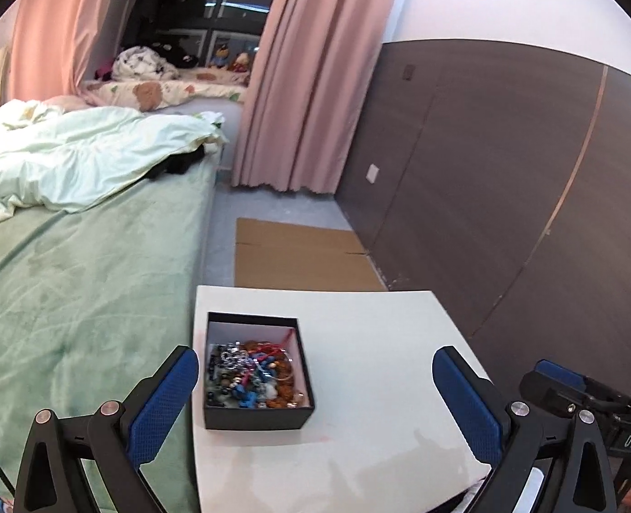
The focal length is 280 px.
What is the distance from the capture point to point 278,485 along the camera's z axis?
20.5 centimetres

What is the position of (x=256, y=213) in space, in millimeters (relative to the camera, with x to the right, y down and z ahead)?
(-338, -250, 1583)

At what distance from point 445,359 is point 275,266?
116.0cm

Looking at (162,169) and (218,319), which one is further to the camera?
(162,169)

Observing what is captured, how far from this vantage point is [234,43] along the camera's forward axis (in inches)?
76.10

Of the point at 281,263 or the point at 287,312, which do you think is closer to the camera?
the point at 287,312

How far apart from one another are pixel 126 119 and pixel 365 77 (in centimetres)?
136.8

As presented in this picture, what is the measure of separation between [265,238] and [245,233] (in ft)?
0.354

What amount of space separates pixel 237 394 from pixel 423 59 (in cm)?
152.5

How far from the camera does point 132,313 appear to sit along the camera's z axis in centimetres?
31.8

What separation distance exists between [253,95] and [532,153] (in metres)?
1.391

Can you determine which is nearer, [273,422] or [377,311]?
[273,422]

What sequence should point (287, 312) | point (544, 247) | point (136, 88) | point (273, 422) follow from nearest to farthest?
point (273, 422)
point (287, 312)
point (544, 247)
point (136, 88)

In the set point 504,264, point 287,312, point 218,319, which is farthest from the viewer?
point 504,264

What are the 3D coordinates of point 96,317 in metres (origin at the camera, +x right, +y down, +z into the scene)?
(-0.296, 0.080, 0.286)

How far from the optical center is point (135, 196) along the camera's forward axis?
56.0 cm

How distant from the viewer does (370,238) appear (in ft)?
4.895

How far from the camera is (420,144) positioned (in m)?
1.127

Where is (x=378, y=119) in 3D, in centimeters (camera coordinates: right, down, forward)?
(36.6, -80.4, 147.1)

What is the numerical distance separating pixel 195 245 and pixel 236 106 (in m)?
1.363

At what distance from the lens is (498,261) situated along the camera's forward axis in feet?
2.408

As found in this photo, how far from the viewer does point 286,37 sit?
3.936 feet

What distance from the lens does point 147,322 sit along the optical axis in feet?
1.044
